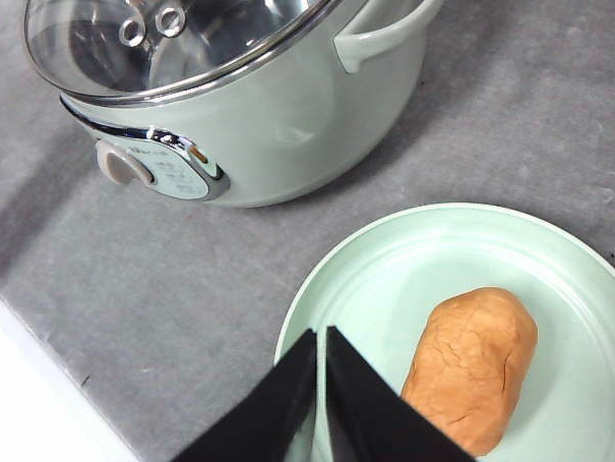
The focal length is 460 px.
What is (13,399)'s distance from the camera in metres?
0.354

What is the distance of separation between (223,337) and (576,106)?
0.284 meters

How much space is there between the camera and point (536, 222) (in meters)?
0.253

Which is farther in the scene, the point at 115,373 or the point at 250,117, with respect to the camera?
the point at 115,373

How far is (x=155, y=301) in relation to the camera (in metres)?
0.349

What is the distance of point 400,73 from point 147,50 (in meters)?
0.216

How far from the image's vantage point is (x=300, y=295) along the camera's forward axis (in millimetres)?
282

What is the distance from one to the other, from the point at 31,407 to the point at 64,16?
0.279 meters

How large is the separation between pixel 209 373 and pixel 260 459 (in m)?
0.257

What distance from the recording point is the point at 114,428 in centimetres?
31.7

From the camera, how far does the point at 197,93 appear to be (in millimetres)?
228

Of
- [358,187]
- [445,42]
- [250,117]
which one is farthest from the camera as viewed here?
[445,42]

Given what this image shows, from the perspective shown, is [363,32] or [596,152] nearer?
[363,32]

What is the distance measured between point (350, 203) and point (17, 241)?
1.009 feet

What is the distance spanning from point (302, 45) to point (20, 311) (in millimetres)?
326

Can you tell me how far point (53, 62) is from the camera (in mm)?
286

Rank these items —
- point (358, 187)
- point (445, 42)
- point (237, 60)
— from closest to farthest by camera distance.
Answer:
point (237, 60)
point (358, 187)
point (445, 42)

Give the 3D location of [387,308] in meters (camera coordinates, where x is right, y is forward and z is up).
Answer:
(0.050, 0.286, -0.049)

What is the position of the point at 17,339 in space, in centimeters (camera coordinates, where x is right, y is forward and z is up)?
(-23.2, 37.6, -8.7)

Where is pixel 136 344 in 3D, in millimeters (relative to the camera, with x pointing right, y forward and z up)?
(-124, 339, -82)

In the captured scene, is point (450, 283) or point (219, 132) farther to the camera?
point (450, 283)

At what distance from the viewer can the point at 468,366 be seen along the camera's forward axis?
0.206 metres

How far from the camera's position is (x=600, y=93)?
30.2cm
